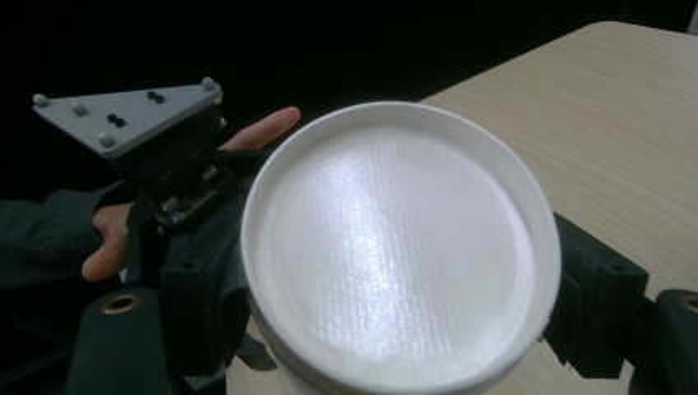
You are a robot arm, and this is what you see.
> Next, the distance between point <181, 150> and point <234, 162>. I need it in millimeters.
around 35 millimeters
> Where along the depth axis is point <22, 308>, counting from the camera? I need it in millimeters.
around 327 millimeters
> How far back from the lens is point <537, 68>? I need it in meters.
around 0.454 meters
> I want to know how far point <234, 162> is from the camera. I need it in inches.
around 8.6 inches
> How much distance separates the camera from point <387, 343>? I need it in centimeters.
around 7.0 centimeters
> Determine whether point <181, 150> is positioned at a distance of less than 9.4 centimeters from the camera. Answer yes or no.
no
